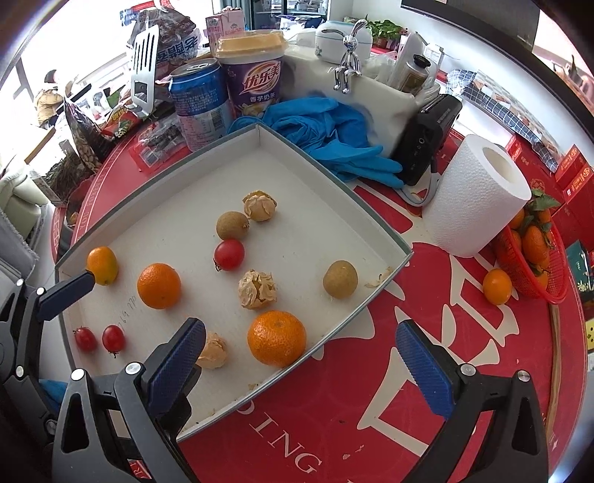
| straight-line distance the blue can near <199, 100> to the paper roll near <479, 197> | 27.1 centimetres. |
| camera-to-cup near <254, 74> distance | 18.4 centimetres. |
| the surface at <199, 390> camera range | 13.7 centimetres. |
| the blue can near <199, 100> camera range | 17.9 centimetres. |
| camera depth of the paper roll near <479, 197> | 13.4 centimetres. |
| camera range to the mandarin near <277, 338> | 12.8 centimetres. |
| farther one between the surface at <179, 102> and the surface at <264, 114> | The surface at <264, 114>. |
